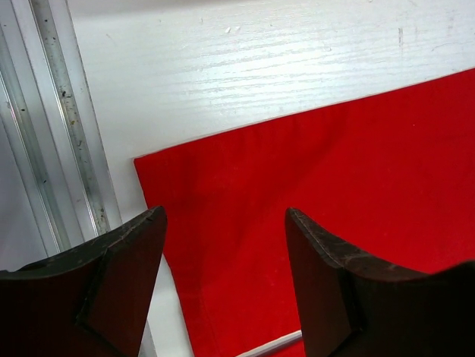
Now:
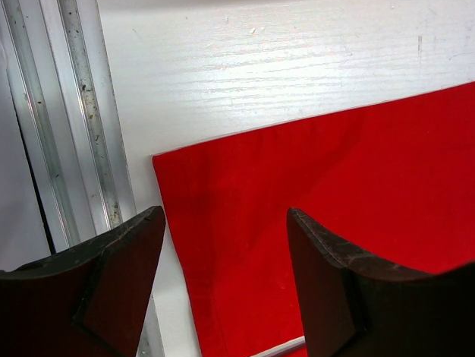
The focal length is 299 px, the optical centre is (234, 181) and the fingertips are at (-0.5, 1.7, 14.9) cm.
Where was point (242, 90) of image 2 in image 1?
[220, 90]
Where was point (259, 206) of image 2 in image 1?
[243, 205]
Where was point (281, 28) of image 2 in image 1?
[257, 26]
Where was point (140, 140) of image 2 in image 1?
[120, 144]
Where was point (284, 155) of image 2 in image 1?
[267, 153]
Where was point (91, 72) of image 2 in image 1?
[69, 78]
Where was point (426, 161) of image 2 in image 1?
[413, 154]
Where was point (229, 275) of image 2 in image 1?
[217, 273]
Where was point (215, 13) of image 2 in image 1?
[188, 15]
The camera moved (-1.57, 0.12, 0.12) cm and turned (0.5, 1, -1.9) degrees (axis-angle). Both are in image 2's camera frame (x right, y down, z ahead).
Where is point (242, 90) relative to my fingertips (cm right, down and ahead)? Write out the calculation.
Match in image 1: (220, 90)
Lens distortion: small
Without the rotation = (220, 90) rotated by (-0.5, -1, 1.9) degrees = (218, 92)
Shift in x = 218 - 242 = -24 px
Pixels from centre = 218 - 234 = -16 px
Depth = (focal length * move right - pixels from centre * move ahead) / shift = (299 * (-1.57) - (-16) * 0.12) / (-24) = (-469.43 - (-1.92)) / (-24) = -467.51 / (-24) = 19.5 cm
Right of the camera = (x - centre x) * depth / focal length = (242 - 234) * 19.5 / 299 = 0.5 cm
Down from the camera = (y - centre y) * depth / focal length = (90 - 181) * 19.5 / 299 = -5.9 cm
Offset = (right, down, depth) - fingertips = (0.5, -5.9, 19.5) - (-0.5, 1.7, 14.9) = (1.0, -7.6, 4.6) cm
Between the fingers? no
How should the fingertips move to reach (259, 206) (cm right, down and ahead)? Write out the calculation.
Match in image 1: (243, 205)
Lens distortion: small
Without the rotation = (243, 205) rotated by (-0.5, -1, 1.9) degrees = (237, 208)
Shift in x = 237 - 259 = -22 px
Pixels from centre = 237 - 234 = 3 px
Depth = (focal length * move right - pixels from centre * move ahead) / shift = (299 * (-1.57) - 3 * 0.12) / (-22) = (-469.43 - 0.36) / (-22) = -469.79 / (-22) = 21.4 cm
Right of the camera = (x - centre x) * depth / focal length = (259 - 234) * 21.4 / 299 = 1.8 cm
Down from the camera = (y - centre y) * depth / focal length = (206 - 181) * 21.4 / 299 = 1.8 cm
Offset = (right, down, depth) - fingertips = (1.8, 1.8, 21.4) - (-0.5, 1.7, 14.9) = (2.3, 0.1, 6.5) cm
Between the fingers? no
